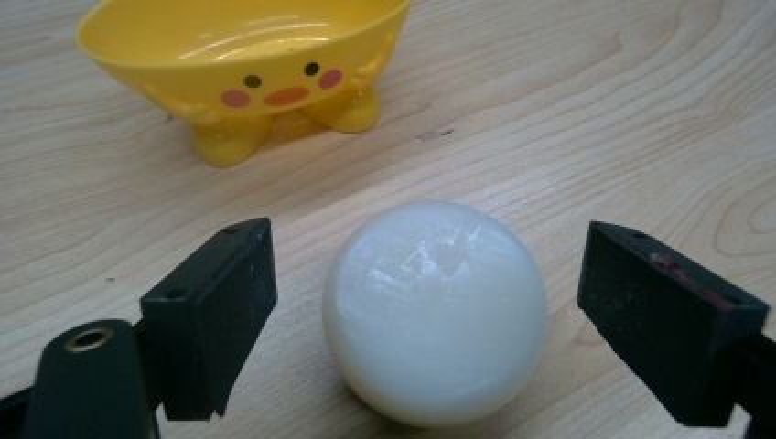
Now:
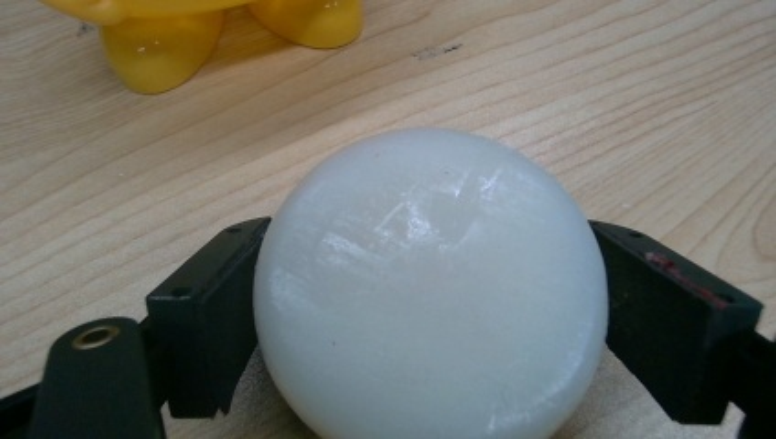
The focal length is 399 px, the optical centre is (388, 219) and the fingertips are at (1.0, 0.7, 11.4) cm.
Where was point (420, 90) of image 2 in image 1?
[423, 164]
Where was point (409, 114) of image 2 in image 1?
[415, 182]
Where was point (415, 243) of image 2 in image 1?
[426, 276]
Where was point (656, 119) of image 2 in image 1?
[597, 187]
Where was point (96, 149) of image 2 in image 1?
[185, 208]
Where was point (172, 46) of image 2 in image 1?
[241, 132]
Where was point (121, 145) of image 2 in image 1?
[203, 205]
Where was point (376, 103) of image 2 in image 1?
[391, 174]
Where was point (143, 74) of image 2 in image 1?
[220, 153]
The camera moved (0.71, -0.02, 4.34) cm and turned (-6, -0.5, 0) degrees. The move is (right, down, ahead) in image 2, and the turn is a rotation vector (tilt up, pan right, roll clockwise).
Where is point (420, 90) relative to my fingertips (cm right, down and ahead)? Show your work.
Match in image 1: (423, 164)
Lens distortion: small
With the camera's turn undone = (423, 164) rotated by (6, 0.5, 0) degrees = (427, 121)
Disparity in y = 121 − 90 = 31 px
Pixels from centre = 121 − 219 = -98 px
Depth = (focal length × move down − pixels from centre × move ahead) ÷ disparity = (399 × (-0.02) − (-98) × 4.34) ÷ 31 = (-7.98 − (-425.32)) ÷ 31 = 417.34 ÷ 31 = 13.5 cm
Right of the camera = (x − centre x) × depth ÷ focal length = (420 − 388) × 13.5 ÷ 399 = 1.1 cm
Down from the camera = (y − centre y) × depth ÷ focal length = (90 − 219) × 13.5 ÷ 399 = -4.4 cm
From the fingertips = (right, down, depth) − fingertips = (1.1, -4.4, 13.5) − (1.0, 0.7, 11.4) = (0.1, -5.1, 2.1) cm
Is that point where the fingertips would close? no
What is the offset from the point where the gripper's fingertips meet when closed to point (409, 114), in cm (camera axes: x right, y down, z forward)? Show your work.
Match in image 1: (415, 182)
Lens distortion: small
With the camera's turn undone = (415, 182) rotated by (6, 0.5, 0) degrees = (419, 139)
Disparity in y = 139 − 114 = 25 px
Pixels from centre = 139 − 219 = -80 px
Depth = (focal length × move down − pixels from centre × move ahead) ÷ disparity = (399 × (-0.02) − (-80) × 4.34) ÷ 25 = (-7.98 − (-347.2)) ÷ 25 = 339.22 ÷ 25 = 13.6 cm
Right of the camera = (x − centre x) × depth ÷ focal length = (409 − 388) × 13.6 ÷ 399 = 0.7 cm
Down from the camera = (y − centre y) × depth ÷ focal length = (114 − 219) × 13.6 ÷ 399 = -3.6 cm
From the fingertips = (right, down, depth) − fingertips = (0.7, -3.6, 13.6) − (1.0, 0.7, 11.4) = (-0.3, -4.3, 2.2) cm
Is that point where the fingertips would close? no
